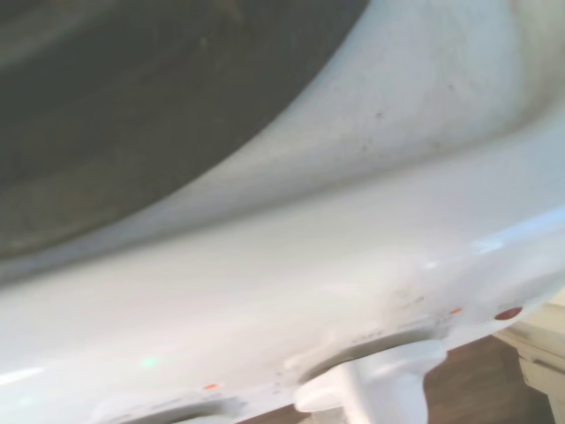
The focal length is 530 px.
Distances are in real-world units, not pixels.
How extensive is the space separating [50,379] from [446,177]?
96mm

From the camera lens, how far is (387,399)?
151 millimetres

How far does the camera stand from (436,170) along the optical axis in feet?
0.399

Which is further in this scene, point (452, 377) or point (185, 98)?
point (452, 377)

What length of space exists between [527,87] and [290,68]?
59 mm

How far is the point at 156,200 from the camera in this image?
11.4 cm

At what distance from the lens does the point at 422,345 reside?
15.5 cm

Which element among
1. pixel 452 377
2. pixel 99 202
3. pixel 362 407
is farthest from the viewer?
pixel 452 377

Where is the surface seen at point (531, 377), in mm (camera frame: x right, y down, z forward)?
(469, 315, 1035)

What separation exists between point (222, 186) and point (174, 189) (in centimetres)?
1.1

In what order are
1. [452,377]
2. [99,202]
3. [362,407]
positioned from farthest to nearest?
1. [452,377]
2. [362,407]
3. [99,202]

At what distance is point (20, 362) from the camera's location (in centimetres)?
10.8

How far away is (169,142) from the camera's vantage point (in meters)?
0.114

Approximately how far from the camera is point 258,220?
0.376 ft

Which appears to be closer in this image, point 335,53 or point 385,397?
point 335,53

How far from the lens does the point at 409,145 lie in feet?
0.407

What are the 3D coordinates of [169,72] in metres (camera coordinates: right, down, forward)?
(-0.027, -0.031, 0.117)

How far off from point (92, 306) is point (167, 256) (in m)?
0.018

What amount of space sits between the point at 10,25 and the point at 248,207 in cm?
5.9

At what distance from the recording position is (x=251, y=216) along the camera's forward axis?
0.115 meters

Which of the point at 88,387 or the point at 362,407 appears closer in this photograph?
the point at 88,387

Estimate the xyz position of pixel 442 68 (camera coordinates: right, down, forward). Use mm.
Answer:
(36, -35, 126)
